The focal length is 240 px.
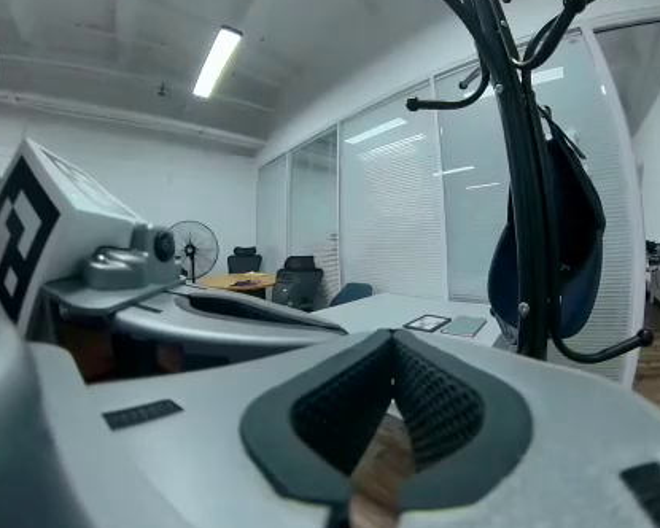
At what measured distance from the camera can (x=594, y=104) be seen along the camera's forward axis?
0.567 meters

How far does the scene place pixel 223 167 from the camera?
377.0 centimetres

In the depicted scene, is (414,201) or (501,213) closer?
(501,213)

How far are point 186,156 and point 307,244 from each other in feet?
8.524

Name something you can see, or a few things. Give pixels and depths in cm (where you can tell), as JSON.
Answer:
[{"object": "rack", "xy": [516, 113], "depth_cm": 17.3}, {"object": "umbrella", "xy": [562, 229]}]

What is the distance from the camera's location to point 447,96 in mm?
1260

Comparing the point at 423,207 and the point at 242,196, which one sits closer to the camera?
the point at 423,207

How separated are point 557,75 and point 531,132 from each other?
144.7cm

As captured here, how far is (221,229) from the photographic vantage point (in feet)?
12.526

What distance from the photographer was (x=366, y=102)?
188.5cm

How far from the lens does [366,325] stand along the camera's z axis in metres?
1.201

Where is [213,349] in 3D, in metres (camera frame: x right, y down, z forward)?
(-0.048, 0.035, 0.098)

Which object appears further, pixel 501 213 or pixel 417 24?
pixel 417 24

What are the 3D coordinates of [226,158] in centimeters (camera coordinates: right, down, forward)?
(-180.5, -167.6, 377.3)

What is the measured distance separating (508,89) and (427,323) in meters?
1.101

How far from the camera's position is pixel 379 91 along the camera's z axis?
175.3 centimetres

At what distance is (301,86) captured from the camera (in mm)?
2793

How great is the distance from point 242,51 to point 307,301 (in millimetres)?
3343
